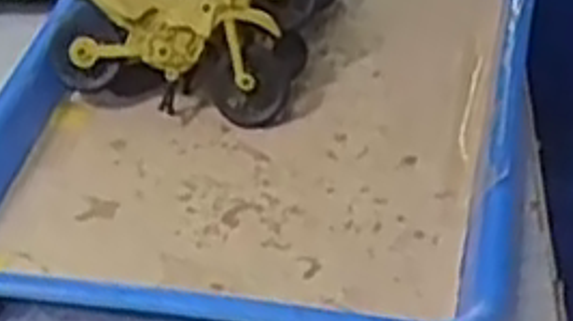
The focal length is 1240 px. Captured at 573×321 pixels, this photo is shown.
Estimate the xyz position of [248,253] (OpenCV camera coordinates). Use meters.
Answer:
(-0.016, 0.041, 0.543)

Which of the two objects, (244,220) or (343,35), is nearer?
(244,220)

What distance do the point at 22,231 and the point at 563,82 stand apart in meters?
0.95

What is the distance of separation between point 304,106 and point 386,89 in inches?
1.68

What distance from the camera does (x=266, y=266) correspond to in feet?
1.76

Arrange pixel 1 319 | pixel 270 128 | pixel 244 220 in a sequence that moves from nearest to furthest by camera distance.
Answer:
pixel 1 319 → pixel 244 220 → pixel 270 128

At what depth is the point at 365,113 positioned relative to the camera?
0.61 metres

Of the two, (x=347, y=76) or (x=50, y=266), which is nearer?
(x=50, y=266)

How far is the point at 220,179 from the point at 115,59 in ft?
0.29

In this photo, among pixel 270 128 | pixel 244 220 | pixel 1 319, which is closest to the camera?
pixel 1 319

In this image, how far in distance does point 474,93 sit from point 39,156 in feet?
0.70

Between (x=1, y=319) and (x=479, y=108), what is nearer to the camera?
(x=1, y=319)

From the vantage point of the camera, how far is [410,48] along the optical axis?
2.164 ft

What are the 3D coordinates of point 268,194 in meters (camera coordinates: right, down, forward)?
(-0.008, 0.016, 0.571)

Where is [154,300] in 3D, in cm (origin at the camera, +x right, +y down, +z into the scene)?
(-5.3, 5.6, 49.4)

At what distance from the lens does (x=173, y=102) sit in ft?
2.06

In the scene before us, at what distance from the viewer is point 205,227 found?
1.831ft

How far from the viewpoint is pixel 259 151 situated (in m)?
0.60

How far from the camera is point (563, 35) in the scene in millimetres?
1377

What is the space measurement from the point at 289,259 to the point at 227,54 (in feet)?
0.41

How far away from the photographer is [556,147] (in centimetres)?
140.2

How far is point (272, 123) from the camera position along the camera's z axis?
0.62 metres

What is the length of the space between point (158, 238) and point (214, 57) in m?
0.12
